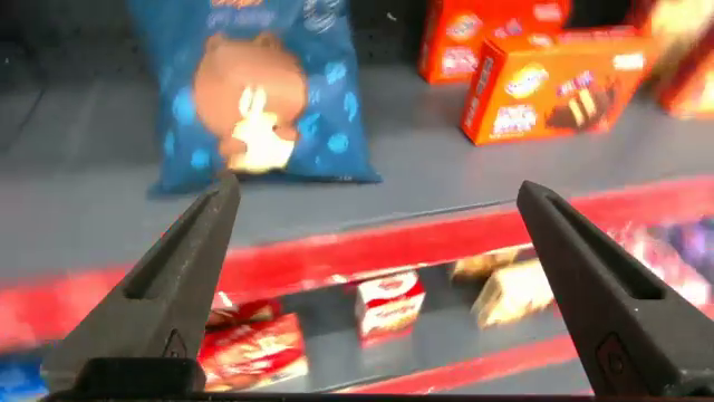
extra camera distance the spot at pixel (588,120) compared to the blue bag located at (262,95): 107 millimetres
the spot at pixel (588,120) to the blue bag located at (262,95) dist: 356 millimetres
the spot at pixel (25,190) distance to camera: 321 millimetres
the spot at pixel (141,309) distance from lens: 72 millimetres
depth difference (the spot at pixel (367,354) farther than the spot at pixel (66,226)): 349 millimetres
camera depth of the spot at pixel (115,163): 352 millimetres
depth to the spot at pixel (257,241): 290 millimetres
